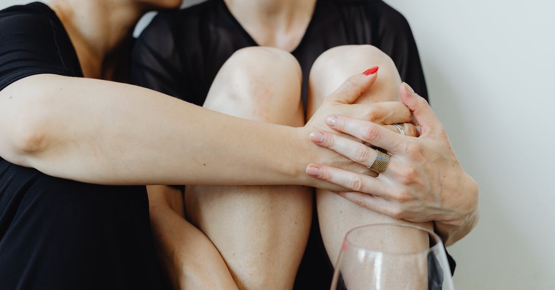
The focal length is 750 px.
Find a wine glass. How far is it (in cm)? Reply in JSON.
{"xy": [391, 260], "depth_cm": 58.0}
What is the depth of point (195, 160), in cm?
76.0
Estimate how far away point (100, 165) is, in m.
0.738
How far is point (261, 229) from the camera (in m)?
0.799
